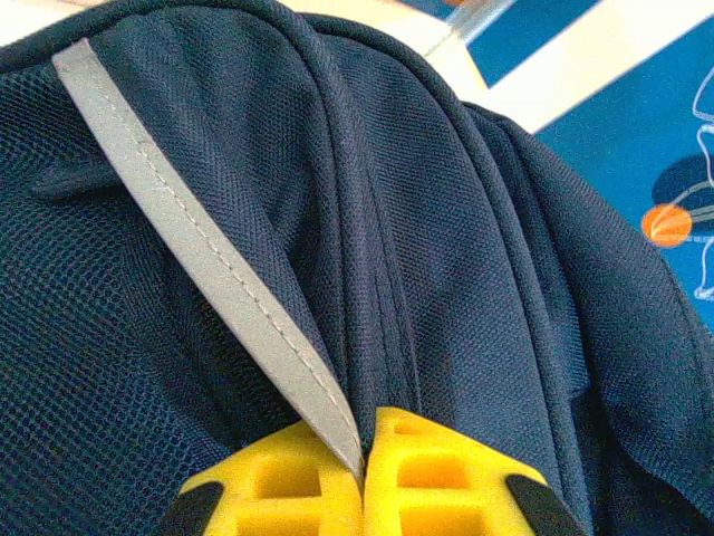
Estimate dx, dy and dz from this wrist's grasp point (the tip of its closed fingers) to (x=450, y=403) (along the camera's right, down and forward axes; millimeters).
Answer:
(20, -4, 6)

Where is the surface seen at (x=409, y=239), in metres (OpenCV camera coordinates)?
(0.013, -0.007, 0.111)

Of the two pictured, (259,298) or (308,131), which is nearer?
(259,298)

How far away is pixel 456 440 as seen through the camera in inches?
2.92

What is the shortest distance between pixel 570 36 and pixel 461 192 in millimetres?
726

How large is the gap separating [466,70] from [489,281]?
0.792 metres

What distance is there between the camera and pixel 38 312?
0.091 m

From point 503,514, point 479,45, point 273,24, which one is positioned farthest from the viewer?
point 479,45

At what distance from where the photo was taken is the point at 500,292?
10.7cm

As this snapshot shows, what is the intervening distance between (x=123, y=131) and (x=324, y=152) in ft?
0.126

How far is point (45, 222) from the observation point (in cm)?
9.5

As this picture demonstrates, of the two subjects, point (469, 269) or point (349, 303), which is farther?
point (469, 269)

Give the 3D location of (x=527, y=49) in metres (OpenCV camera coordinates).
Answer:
(0.281, -0.360, 0.721)

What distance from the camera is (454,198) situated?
0.113 meters

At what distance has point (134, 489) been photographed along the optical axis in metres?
0.088

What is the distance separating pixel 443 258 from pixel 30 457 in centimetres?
9.7

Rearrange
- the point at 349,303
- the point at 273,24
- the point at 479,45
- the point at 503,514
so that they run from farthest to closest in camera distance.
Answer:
1. the point at 479,45
2. the point at 273,24
3. the point at 349,303
4. the point at 503,514

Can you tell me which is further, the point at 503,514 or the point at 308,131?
the point at 308,131

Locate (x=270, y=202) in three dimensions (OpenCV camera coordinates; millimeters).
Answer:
(-19, -14, 94)

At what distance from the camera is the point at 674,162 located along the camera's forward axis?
0.615 metres

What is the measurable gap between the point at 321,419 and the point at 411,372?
0.035 meters

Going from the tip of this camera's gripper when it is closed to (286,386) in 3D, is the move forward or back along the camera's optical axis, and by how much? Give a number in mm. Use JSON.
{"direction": "back", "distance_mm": 27}

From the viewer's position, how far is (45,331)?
0.090 meters

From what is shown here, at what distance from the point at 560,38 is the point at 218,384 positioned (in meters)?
0.790

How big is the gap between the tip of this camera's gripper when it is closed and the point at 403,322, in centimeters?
2.5

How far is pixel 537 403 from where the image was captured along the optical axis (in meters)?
0.105

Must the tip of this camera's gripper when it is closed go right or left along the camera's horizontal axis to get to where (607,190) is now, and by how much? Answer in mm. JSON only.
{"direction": "right", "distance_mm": 386}
